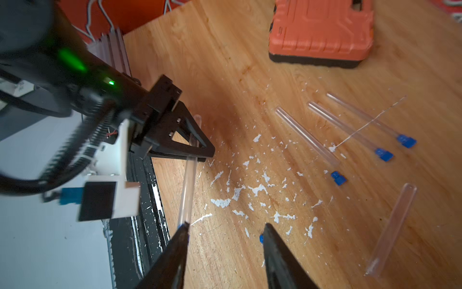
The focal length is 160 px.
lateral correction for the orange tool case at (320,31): Right.
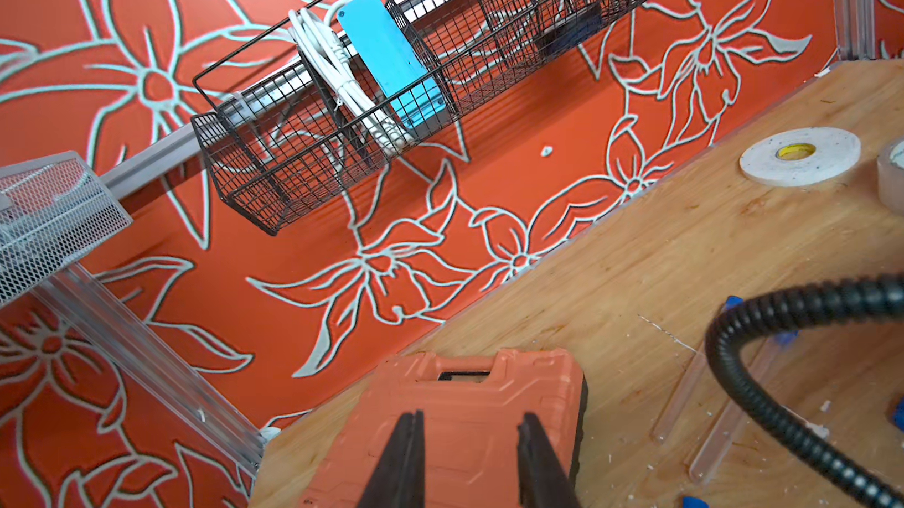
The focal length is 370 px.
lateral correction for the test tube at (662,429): Right.
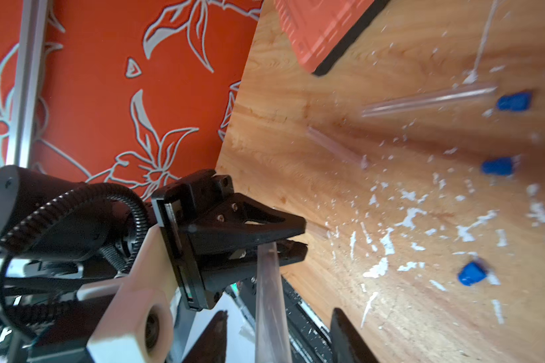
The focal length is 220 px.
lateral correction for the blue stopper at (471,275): Right.
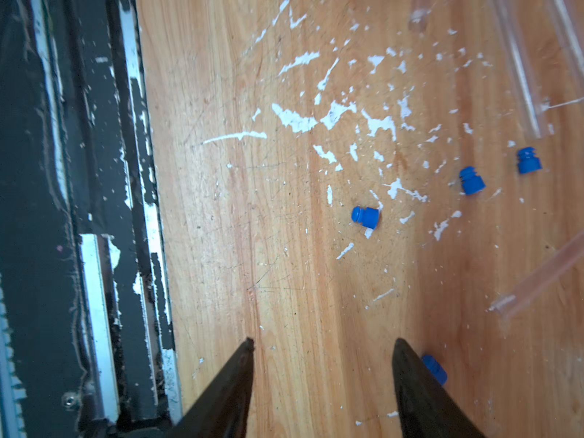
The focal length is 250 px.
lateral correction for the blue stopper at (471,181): Right.
